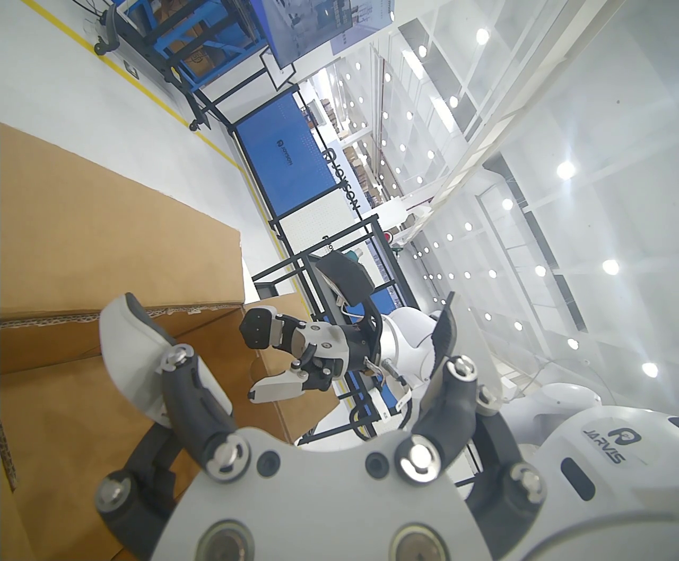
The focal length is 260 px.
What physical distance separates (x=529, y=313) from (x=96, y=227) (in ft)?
21.513

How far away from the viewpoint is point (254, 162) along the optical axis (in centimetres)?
333.0

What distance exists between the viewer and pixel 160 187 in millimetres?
1600

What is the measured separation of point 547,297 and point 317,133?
501.9 cm

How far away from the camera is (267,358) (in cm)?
39.7

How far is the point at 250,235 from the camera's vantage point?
8.566 ft

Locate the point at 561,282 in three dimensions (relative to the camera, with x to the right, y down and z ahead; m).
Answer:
(4.270, -0.042, 4.364)

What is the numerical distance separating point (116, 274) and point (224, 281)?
153 mm

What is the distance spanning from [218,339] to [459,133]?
5572 millimetres

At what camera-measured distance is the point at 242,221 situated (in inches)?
101.49

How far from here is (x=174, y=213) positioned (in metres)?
0.276

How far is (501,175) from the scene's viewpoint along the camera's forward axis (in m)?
4.500

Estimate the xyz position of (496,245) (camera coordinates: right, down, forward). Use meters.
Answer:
(3.472, -0.798, 5.033)

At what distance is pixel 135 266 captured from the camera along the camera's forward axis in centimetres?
22.1

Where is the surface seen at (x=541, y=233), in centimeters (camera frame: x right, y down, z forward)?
(386.0, -92.0, 434.6)

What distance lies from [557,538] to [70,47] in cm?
260.8

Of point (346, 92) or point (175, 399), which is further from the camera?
point (346, 92)

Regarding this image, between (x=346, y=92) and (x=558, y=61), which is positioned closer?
(x=558, y=61)

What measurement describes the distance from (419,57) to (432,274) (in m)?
4.438

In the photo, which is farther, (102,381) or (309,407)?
(309,407)

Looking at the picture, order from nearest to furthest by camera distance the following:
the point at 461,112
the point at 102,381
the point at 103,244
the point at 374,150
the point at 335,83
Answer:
1. the point at 103,244
2. the point at 102,381
3. the point at 461,112
4. the point at 335,83
5. the point at 374,150

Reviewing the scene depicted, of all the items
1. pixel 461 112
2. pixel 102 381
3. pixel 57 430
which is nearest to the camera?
pixel 57 430

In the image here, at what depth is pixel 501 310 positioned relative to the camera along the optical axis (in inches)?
231.59
